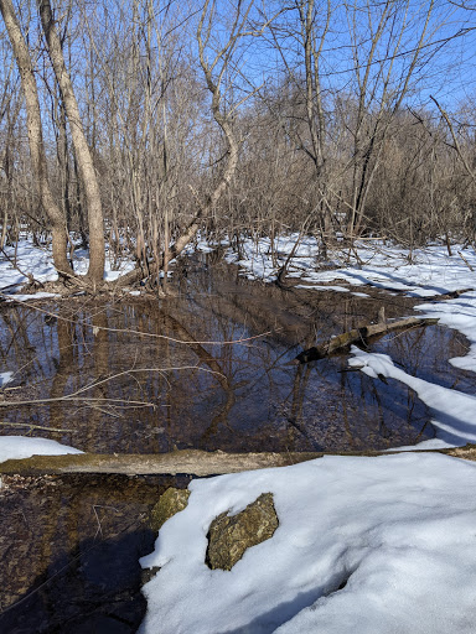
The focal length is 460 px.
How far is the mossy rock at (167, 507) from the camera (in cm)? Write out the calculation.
Edge pixels: (150, 526), (188, 490)
True size: about 30.9 cm
Size in pixels = sqrt((188 - 150)^2 + (526 - 490)^2) = 52 px
Distance = focal length * true size / size in pixels = 460 * 30.9 / 52 = 273.3 cm
